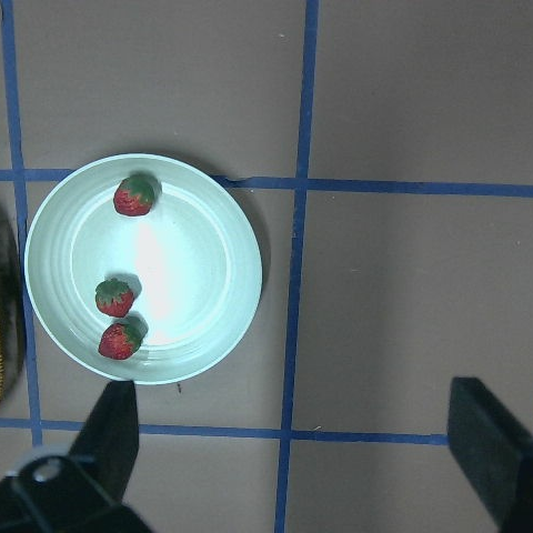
**Question:** State whether the plate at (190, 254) appears left or right of the gripper.
[A] left
[B] right
**Answer:** [A]

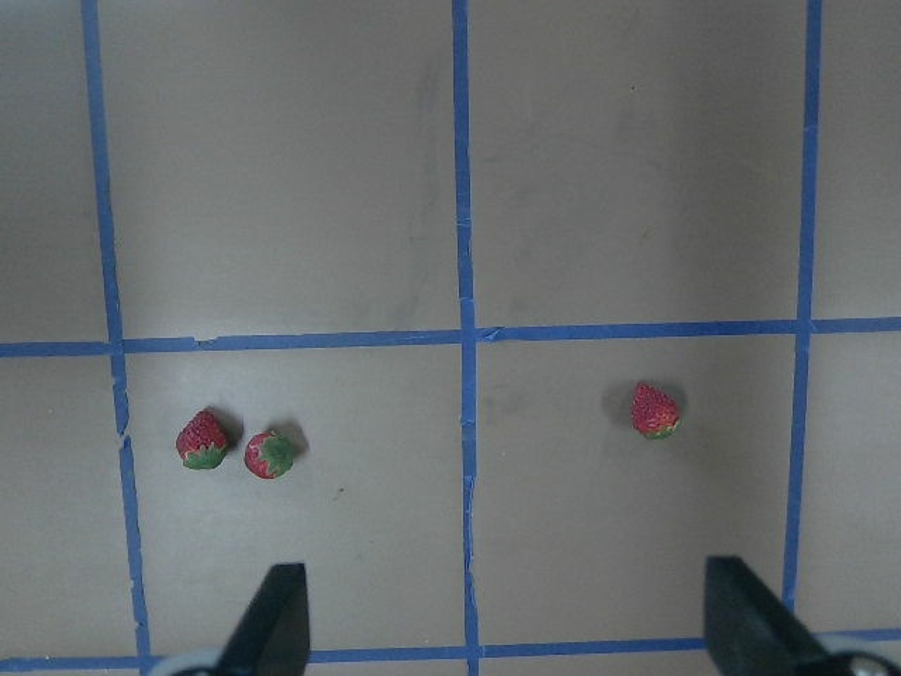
**Question:** State whether the strawberry at (655, 411) appears left or right of the gripper.
[A] right
[B] left
**Answer:** [A]

